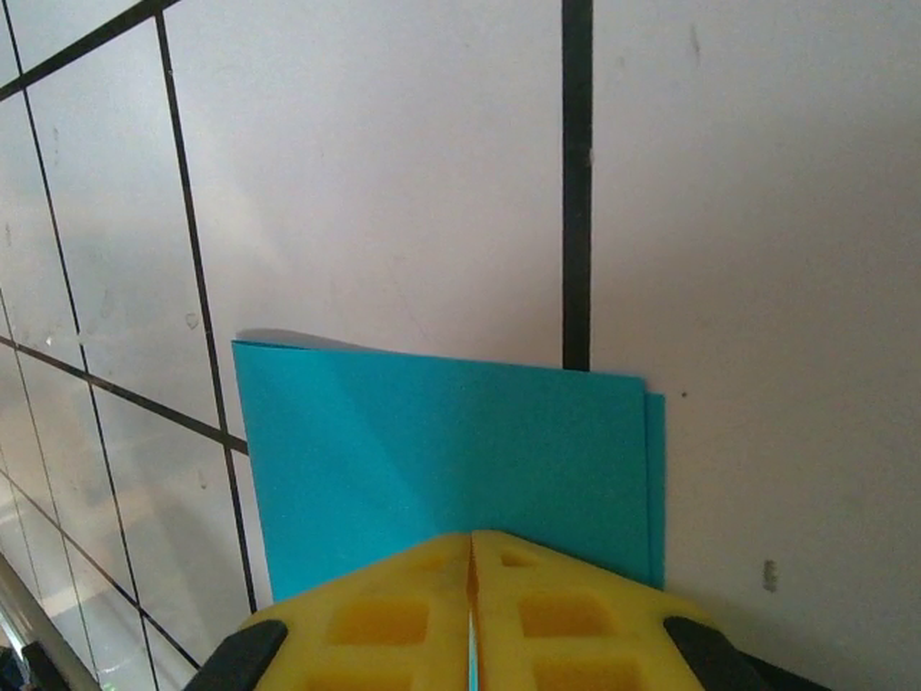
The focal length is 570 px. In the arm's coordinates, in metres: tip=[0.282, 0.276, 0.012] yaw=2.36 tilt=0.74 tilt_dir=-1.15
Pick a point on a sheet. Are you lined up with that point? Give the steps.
Sheet: at (448, 454)
Spot straight below the gripper: (479, 556)
Offset right in the image ≈ -0.005 m
Offset up in the image ≈ 0.018 m
Image right, in the arm's axes = (cos(yaw), sin(yaw)) = (cos(2.36), sin(2.36)) = (-0.710, 0.704)
Image up, in the arm's axes = (-sin(yaw), cos(yaw)) = (-0.704, -0.710)
Move = offset right × image right + offset up × image up = -0.005 × (-0.710, 0.704) + 0.018 × (-0.704, -0.710) = (-0.009, -0.016) m
New position = tip + move = (0.282, 0.276) + (-0.009, -0.016) = (0.273, 0.260) m
Length of the move = √((-0.009)² + (-0.016)²) = 0.018 m
Lined up (within 0.02 m)? 0.018 < 0.02, so yes
